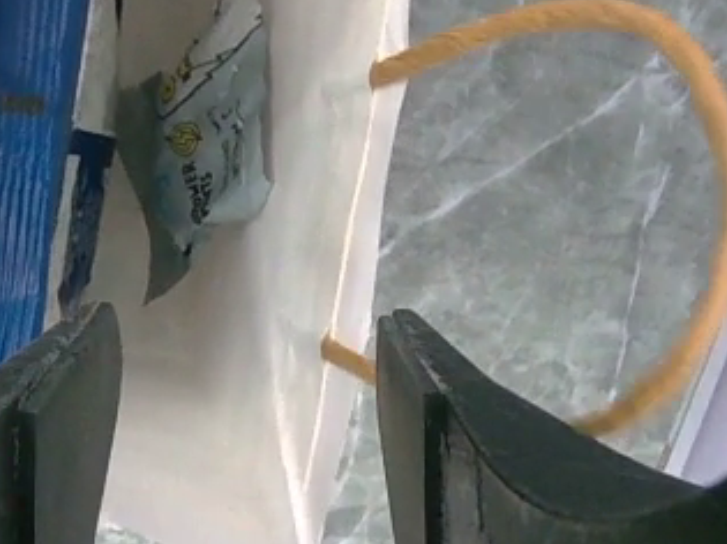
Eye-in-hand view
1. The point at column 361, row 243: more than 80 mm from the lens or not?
yes
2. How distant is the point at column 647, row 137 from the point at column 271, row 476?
303 mm
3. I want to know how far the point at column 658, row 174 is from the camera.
444 mm
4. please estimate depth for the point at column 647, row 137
439 mm
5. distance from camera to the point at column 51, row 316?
197 mm
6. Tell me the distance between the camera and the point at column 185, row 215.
309 mm
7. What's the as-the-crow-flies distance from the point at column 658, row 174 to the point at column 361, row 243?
295 mm
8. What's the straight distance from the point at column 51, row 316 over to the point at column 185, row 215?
116 mm
